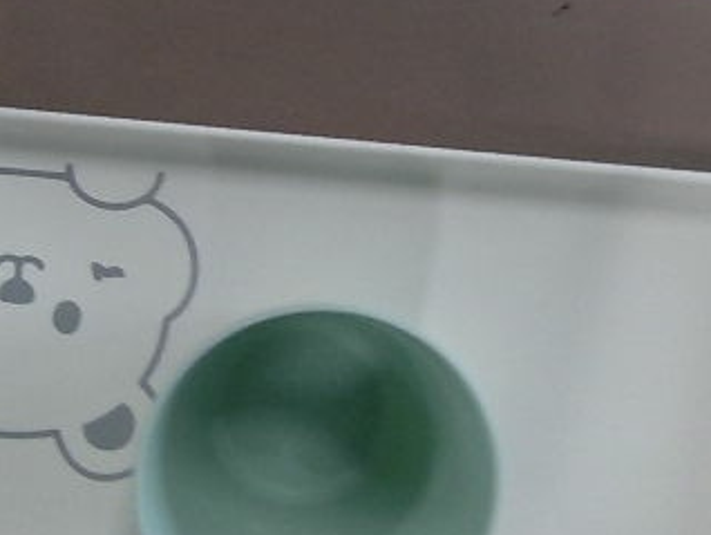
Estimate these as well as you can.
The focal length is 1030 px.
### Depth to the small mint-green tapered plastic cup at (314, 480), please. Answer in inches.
12.0 inches

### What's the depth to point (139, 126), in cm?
29.0 centimeters

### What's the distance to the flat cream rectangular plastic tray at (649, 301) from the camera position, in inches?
12.2 inches

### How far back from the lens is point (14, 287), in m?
0.292 meters

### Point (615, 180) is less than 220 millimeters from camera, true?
no

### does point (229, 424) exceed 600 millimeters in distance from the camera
no

